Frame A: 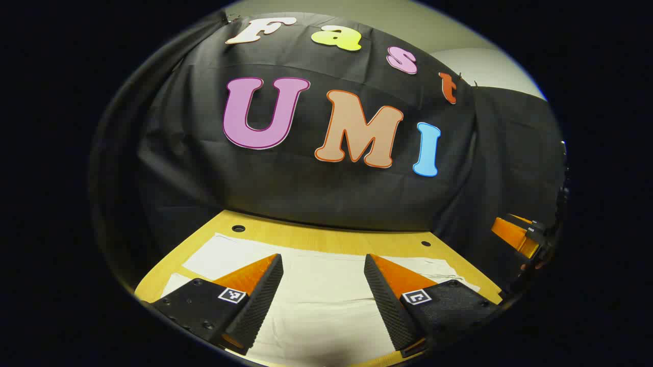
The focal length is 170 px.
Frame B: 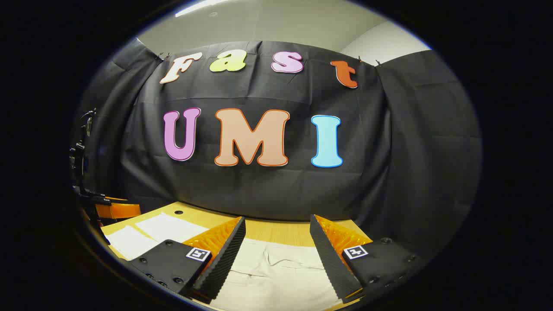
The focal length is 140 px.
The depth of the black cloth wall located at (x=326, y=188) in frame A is 57.9cm.
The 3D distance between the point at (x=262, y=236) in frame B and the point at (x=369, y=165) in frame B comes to 63.8cm.
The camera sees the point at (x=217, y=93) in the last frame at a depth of 53.0cm.
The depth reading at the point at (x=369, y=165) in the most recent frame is 60.3cm.
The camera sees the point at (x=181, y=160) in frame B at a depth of 52.3cm.
